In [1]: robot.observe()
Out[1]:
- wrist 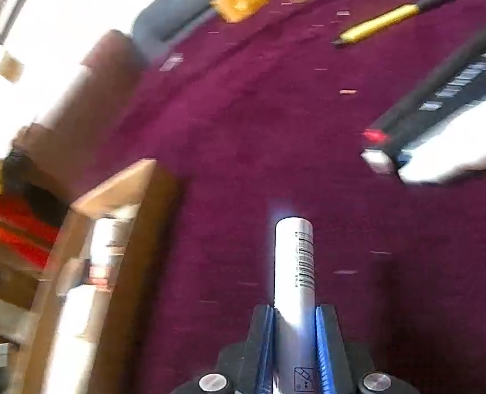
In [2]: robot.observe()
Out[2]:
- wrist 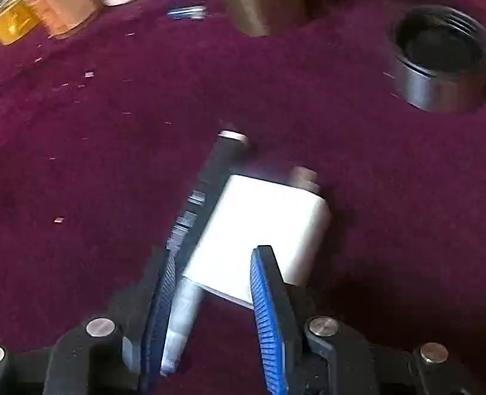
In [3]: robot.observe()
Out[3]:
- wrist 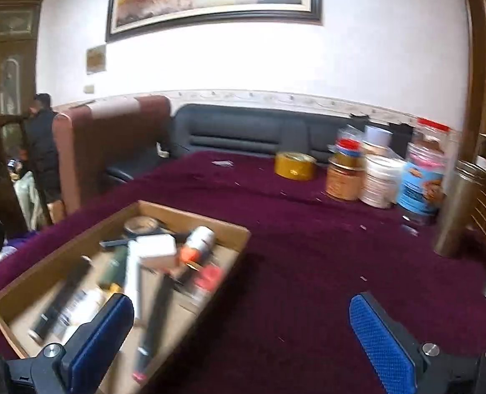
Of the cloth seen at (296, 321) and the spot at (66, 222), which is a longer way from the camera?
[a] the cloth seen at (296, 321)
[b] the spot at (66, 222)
[b]
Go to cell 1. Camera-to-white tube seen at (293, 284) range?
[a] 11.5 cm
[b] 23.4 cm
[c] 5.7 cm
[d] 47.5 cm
[a]
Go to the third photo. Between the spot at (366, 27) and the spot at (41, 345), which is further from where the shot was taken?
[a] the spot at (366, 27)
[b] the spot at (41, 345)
[a]
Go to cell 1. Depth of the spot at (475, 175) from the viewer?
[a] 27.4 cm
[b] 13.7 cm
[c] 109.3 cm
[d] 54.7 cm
[b]
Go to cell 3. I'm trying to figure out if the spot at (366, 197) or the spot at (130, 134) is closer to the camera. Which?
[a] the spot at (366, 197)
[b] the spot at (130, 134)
[a]
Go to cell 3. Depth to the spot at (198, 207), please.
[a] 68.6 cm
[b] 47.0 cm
[b]
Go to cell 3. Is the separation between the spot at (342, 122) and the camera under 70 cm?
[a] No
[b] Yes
[a]
